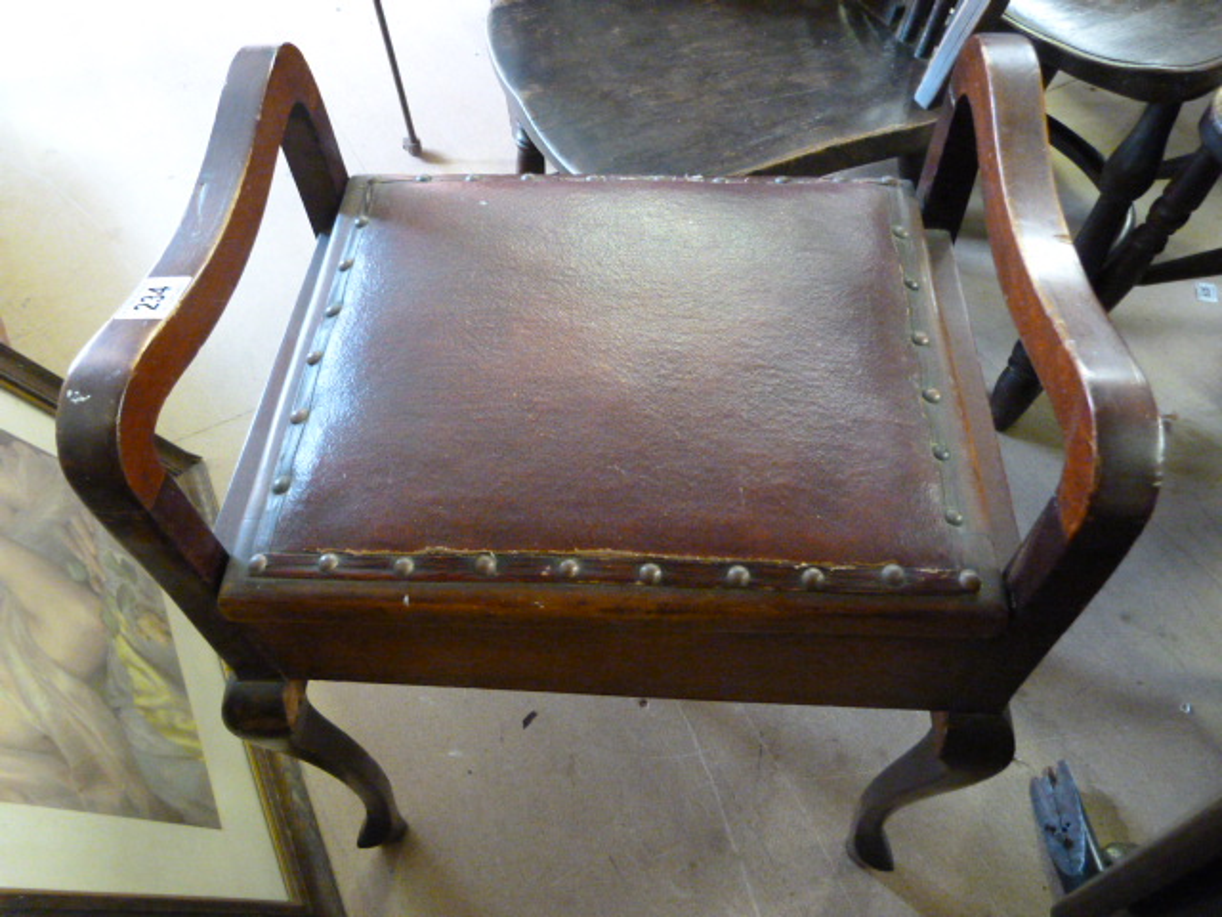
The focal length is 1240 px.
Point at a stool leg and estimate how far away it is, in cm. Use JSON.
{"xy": [314, 746], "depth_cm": 78.2}
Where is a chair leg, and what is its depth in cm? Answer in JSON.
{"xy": [1093, 239], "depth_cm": 109.5}
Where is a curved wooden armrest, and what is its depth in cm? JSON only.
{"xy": [184, 325], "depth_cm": 63.8}
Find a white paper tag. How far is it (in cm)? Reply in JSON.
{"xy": [153, 298], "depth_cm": 63.6}
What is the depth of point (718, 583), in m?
0.66
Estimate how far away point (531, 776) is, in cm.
104.4
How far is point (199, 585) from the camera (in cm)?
66.8
